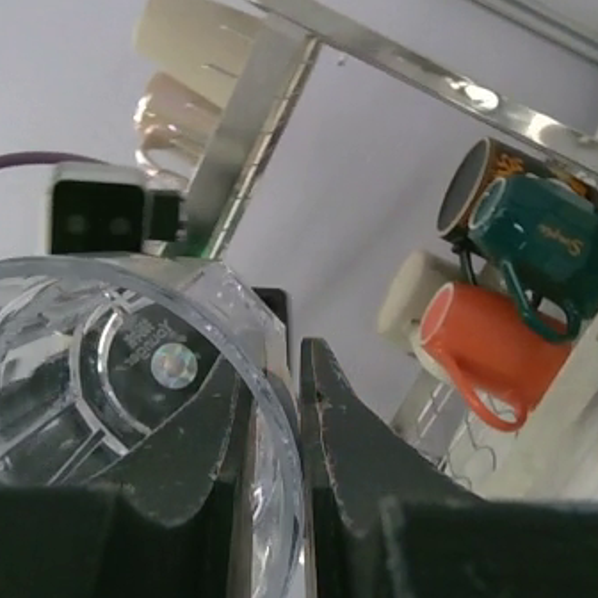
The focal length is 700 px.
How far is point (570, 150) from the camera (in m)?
0.460
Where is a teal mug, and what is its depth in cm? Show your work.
Position in the image: (559, 250)
Endpoints: (511, 296), (578, 196)
Size in pixels = sqrt((578 - 511)^2 + (296 - 196)^2) = 120 px
Physical size ≈ 9.0 cm
Depth = focal length * physical size / size in pixels = 700 * 9.0 / 120 = 52.5 cm
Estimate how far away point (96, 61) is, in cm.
85.9
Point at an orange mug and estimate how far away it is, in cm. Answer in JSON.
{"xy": [472, 330], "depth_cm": 54.2}
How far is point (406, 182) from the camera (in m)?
0.872
